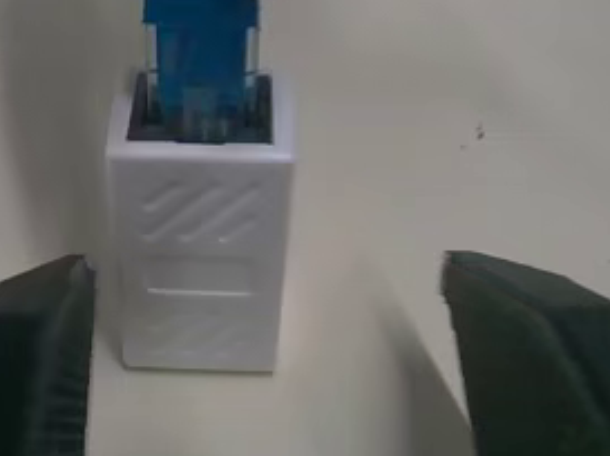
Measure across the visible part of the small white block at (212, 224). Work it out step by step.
Physical size ≈ 2.0 cm
Endpoints: (112, 224), (287, 224)
Size in the image = 287 − 112 = 175 px
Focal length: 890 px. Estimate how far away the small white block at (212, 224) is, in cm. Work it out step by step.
Distance from the camera = focal length × physical size ÷ size in the image = 890 × 2.0 ÷ 175 = 10.2 cm
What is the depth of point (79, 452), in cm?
9.1
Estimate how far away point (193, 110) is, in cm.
9.7
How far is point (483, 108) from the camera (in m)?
0.148
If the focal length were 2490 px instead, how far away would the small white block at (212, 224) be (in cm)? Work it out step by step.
Distance from the camera = focal length × physical size ÷ size in the image = 2490 × 2.0 ÷ 175 = 28.5 cm
